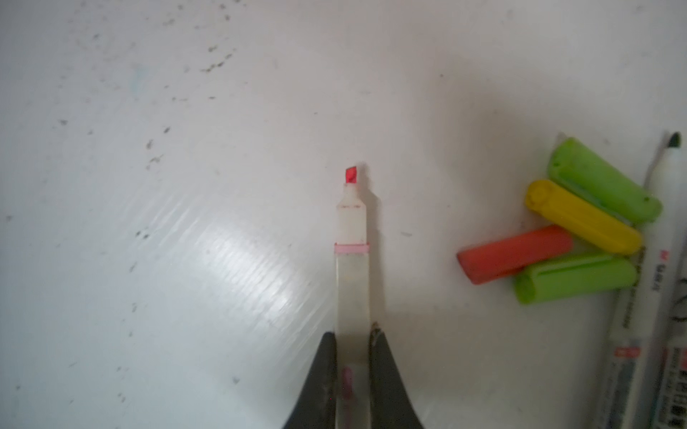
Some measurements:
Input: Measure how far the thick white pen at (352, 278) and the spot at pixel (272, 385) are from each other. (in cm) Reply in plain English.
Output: Somewhere around 5.7 cm.
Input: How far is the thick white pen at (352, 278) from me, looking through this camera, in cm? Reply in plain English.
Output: 9.0 cm from the camera.
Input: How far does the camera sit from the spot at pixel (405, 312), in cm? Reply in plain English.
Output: The depth is 10.1 cm.
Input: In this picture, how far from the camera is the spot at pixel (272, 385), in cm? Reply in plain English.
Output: 10.0 cm, roughly.
